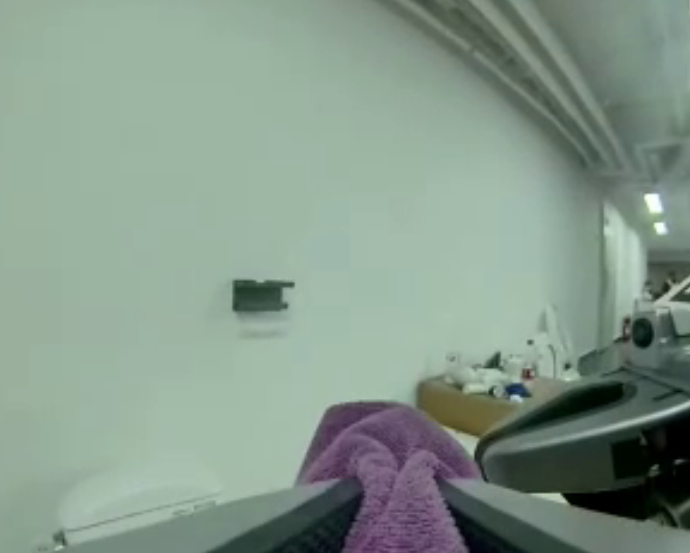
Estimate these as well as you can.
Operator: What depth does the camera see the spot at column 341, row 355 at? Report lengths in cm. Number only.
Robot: 137.5
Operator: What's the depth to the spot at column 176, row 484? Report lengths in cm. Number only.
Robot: 71.0
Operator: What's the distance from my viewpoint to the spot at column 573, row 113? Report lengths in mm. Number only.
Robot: 2384
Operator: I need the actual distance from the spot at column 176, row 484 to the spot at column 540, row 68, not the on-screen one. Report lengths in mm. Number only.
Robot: 2678
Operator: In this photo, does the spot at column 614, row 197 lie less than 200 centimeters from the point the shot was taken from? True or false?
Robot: false
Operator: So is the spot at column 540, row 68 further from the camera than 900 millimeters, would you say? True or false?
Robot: true
